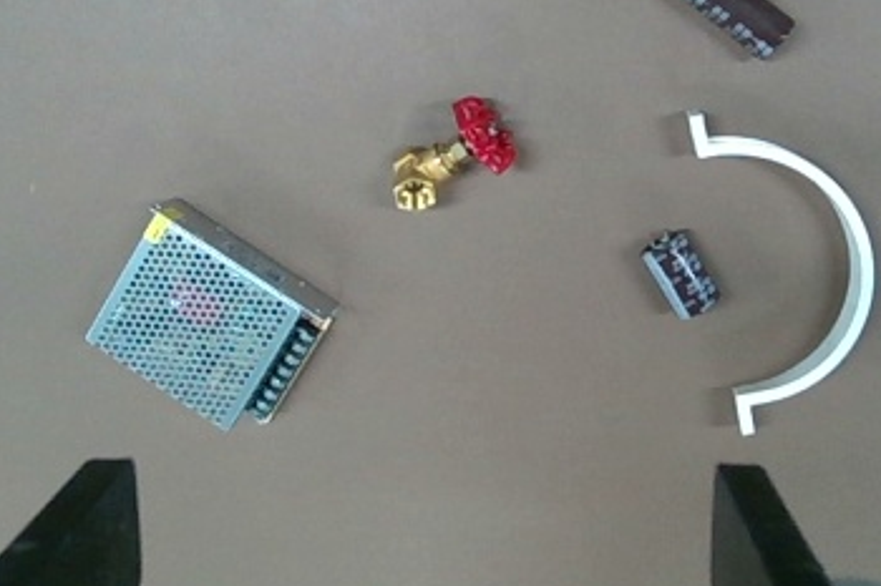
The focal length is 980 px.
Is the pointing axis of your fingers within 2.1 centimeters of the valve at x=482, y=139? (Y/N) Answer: N
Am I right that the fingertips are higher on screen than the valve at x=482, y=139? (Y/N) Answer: N.
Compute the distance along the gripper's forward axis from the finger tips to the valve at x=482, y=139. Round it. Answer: Still 40 centimeters.
